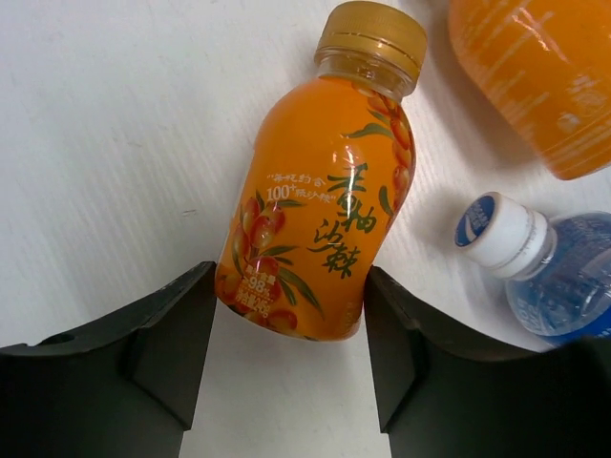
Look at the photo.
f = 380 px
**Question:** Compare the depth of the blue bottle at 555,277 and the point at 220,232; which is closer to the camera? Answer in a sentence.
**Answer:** Of the two, the blue bottle at 555,277 and the point at 220,232, the one nearest the camera is the blue bottle at 555,277.

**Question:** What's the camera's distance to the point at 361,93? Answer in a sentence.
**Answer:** The point at 361,93 is at a depth of 12.7 cm.

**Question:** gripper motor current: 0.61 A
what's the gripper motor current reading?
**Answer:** 0.61 A

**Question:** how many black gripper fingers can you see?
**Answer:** there are two black gripper fingers.

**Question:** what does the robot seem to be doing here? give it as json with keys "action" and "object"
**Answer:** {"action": "grasping", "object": "orange bottle"}

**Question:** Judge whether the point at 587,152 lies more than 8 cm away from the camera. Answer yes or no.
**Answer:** yes

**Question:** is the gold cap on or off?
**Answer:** the gold cap is on.

